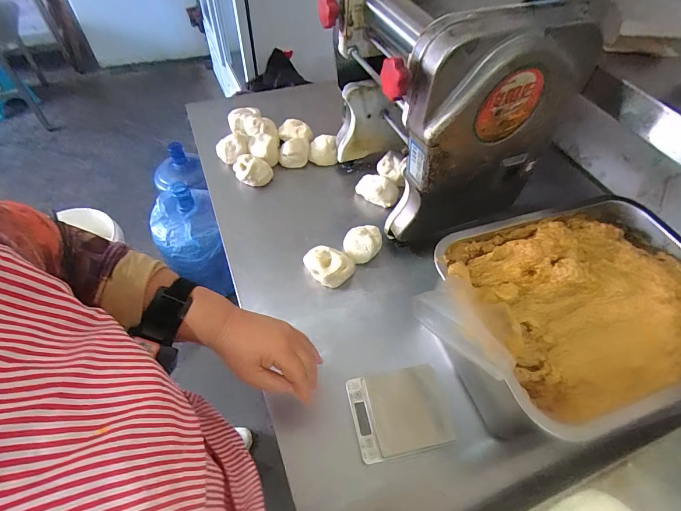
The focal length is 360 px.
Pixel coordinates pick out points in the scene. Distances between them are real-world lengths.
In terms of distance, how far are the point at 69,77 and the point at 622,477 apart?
2.873 meters

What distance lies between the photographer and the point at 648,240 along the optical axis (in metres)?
0.535

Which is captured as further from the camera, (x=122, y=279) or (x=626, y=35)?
(x=626, y=35)

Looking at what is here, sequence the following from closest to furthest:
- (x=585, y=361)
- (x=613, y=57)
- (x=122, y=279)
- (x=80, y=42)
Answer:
1. (x=122, y=279)
2. (x=585, y=361)
3. (x=613, y=57)
4. (x=80, y=42)

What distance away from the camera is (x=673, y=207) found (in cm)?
70.2

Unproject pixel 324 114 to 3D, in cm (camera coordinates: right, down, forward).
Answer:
(-4.7, -41.4, 105.0)

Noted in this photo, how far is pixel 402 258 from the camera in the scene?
2.137 feet

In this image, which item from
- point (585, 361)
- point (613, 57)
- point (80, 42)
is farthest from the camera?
point (80, 42)

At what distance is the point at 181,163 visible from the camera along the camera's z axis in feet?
4.250

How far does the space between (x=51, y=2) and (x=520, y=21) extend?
2558mm

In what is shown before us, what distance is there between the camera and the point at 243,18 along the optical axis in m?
1.079

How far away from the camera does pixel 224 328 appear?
0.369m

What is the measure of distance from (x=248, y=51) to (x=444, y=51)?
1109mm

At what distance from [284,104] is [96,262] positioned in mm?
788

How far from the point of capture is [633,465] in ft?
1.320

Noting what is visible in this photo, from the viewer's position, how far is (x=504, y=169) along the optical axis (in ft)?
1.872

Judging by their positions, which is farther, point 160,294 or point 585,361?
point 585,361

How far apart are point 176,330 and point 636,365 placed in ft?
1.742

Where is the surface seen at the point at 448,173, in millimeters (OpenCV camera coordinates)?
(148, -112, 492)

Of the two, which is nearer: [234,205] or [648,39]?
[648,39]

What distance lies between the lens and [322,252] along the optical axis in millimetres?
598

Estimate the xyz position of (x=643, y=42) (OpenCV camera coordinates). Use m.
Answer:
(0.422, -0.297, 0.499)

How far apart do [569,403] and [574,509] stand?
0.369 ft
